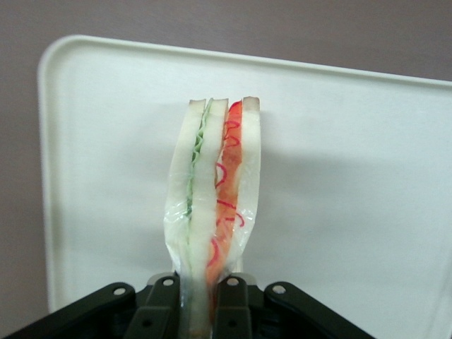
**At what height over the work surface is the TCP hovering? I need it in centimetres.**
8.0 cm.

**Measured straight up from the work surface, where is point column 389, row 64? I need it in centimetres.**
0.0 cm.

